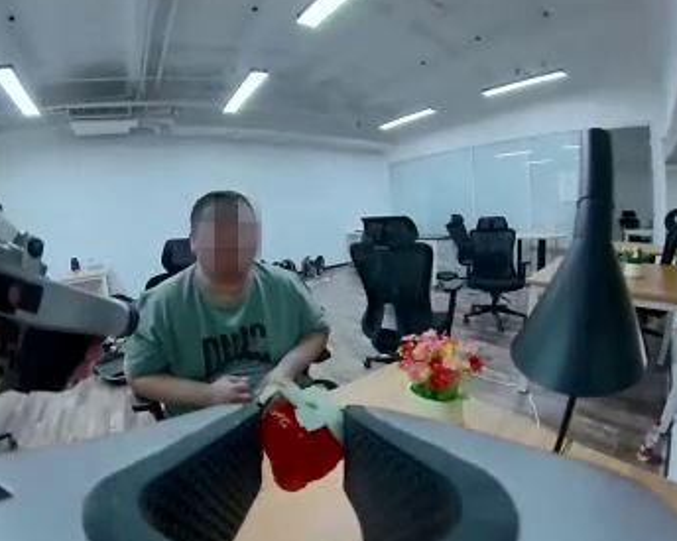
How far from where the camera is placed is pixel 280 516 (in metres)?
0.369

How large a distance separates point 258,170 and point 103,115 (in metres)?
2.748

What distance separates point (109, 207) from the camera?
3.786m

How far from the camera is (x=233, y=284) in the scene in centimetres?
82.7

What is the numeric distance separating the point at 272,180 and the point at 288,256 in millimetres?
1479

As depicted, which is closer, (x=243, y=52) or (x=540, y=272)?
(x=540, y=272)

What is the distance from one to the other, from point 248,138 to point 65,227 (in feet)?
11.364

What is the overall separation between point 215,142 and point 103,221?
232.1 cm

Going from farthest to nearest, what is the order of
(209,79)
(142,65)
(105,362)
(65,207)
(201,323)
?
(209,79), (65,207), (142,65), (105,362), (201,323)

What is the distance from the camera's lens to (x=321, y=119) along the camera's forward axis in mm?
5423

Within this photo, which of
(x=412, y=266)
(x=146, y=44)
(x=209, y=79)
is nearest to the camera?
(x=412, y=266)

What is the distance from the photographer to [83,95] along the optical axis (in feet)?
9.825

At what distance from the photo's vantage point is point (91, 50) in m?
2.272

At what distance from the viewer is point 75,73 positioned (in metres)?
2.558

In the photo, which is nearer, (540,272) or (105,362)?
(540,272)

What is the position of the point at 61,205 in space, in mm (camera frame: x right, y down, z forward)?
(-4171, -987, 3350)

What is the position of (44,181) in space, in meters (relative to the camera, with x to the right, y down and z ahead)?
(-4.437, -1.352, 3.157)

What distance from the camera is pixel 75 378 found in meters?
0.176

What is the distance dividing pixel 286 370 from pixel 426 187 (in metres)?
5.578

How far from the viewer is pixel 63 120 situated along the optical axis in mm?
3196

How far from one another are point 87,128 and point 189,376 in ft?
15.803

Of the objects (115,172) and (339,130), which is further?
(339,130)

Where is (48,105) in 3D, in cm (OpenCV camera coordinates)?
(-407.2, -237.7, 272.3)
